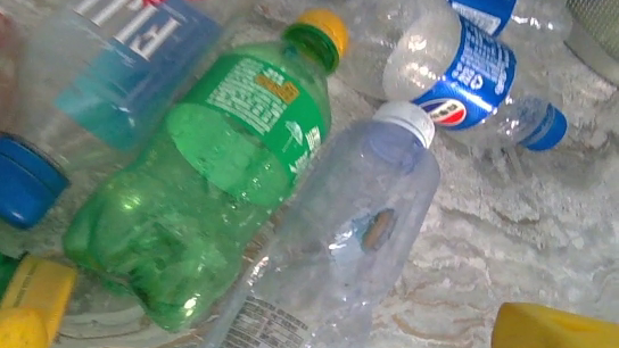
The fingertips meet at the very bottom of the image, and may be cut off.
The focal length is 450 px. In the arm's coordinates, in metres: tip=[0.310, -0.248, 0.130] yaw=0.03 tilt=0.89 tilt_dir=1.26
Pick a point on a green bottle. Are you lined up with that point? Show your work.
Green bottle: pixel (167, 228)
Going straight down, the gripper lands at: (168, 336)
Gap right in the image ≈ -0.013 m
Gap up in the image ≈ 0.032 m
Image right, in the arm's axes = (cos(yaw), sin(yaw)) = (cos(0.03), sin(0.03)) = (1.000, 0.030)
Image up, in the arm's axes = (-sin(yaw), cos(yaw)) = (-0.030, 1.000)
Move = gap right · image right + gap up · image up = -0.013 · (1.000, 0.030) + 0.032 · (-0.030, 1.000) = (-0.014, 0.032) m
Goal = tip + move = (0.310, -0.248) + (-0.014, 0.032) = (0.296, -0.216) m
Distance to move = √((-0.014)² + 0.032²) = 0.035 m
Lined up (within 0.02 m)? 0.035 ≥ 0.02, so no
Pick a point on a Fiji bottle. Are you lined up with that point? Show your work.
Fiji bottle: pixel (104, 68)
Going straight down, the gripper lands at: (168, 336)
Gap right in the image ≈ -0.040 m
Gap up in the image ≈ 0.087 m
Image right, in the arm's axes = (cos(yaw), sin(yaw)) = (cos(0.03), sin(0.03)) = (1.000, 0.030)
Image up, in the arm's axes = (-sin(yaw), cos(yaw)) = (-0.030, 1.000)
Move = gap right · image right + gap up · image up = -0.040 · (1.000, 0.030) + 0.087 · (-0.030, 1.000) = (-0.043, 0.086) m
Goal = tip + move = (0.310, -0.248) + (-0.043, 0.086) = (0.267, -0.162) m
Distance to move = √((-0.043)² + 0.086²) = 0.096 m
Lined up (within 0.02 m)? 0.096 ≥ 0.02, so no
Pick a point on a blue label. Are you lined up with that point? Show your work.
Blue label: pixel (473, 88)
Going straight down, the gripper lands at: (168, 336)
Gap right in the image ≈ 0.138 m
Gap up in the image ≈ 0.119 m
Image right, in the arm's axes = (cos(yaw), sin(yaw)) = (cos(0.03), sin(0.03)) = (1.000, 0.030)
Image up, in the arm's axes = (-sin(yaw), cos(yaw)) = (-0.030, 1.000)
Move = gap right · image right + gap up · image up = 0.138 · (1.000, 0.030) + 0.119 · (-0.030, 1.000) = (0.134, 0.123) m
Goal = tip + move = (0.310, -0.248) + (0.134, 0.123) = (0.444, -0.125) m
Distance to move = √(0.134² + 0.123²) = 0.182 m
Lined up (within 0.02 m)? 0.182 ≥ 0.02, so no
